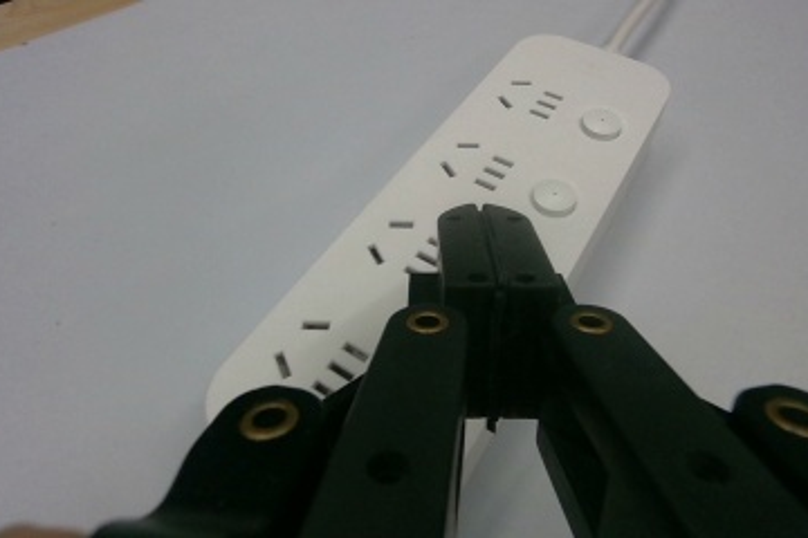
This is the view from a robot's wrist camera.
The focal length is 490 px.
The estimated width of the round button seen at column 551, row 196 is 1.4 centimeters.
